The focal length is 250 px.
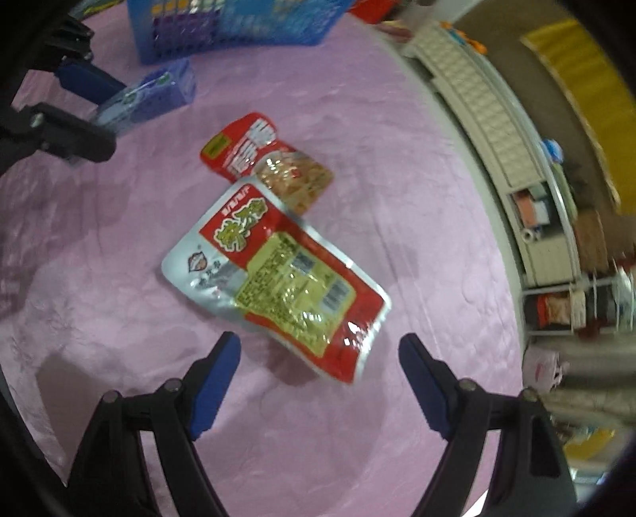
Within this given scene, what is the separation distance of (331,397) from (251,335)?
2.78 inches

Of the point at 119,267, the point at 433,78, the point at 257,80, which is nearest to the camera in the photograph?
the point at 119,267

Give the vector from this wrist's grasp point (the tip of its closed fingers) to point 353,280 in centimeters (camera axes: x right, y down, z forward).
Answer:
(2.2, -3.0, 3.6)

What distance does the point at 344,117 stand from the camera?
19.4cm

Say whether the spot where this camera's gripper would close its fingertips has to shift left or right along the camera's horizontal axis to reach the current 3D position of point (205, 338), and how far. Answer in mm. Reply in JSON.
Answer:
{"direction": "left", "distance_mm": 69}

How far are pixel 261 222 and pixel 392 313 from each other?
11.8 cm

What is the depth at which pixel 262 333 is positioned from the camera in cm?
14.3

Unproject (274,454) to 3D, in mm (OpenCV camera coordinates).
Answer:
(-31, 127, 131)

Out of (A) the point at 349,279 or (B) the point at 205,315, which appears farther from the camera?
(A) the point at 349,279

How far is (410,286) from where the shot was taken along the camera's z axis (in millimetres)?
191

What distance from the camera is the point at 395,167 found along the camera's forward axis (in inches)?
8.14

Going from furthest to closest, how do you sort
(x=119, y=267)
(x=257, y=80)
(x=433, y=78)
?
(x=433, y=78) → (x=257, y=80) → (x=119, y=267)

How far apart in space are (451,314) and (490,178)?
137.8cm

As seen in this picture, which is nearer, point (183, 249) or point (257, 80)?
point (183, 249)

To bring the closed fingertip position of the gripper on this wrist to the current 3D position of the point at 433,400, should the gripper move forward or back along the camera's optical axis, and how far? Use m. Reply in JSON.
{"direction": "back", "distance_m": 0.059}

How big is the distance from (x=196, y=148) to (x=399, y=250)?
17.6 centimetres

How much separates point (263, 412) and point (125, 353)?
0.315ft

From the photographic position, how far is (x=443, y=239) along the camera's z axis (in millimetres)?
217

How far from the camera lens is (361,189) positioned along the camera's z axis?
187 millimetres

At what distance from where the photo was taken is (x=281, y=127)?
0.169m

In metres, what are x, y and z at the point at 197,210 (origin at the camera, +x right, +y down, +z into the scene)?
(-0.078, -0.038, 0.138)

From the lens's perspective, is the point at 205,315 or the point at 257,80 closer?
the point at 205,315

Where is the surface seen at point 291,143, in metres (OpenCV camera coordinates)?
(-0.021, -0.098, 0.170)

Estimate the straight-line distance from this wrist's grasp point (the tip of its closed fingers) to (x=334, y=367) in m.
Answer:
0.029

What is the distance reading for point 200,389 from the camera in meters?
0.070

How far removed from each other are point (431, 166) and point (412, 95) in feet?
0.406

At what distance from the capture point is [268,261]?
0.481 feet
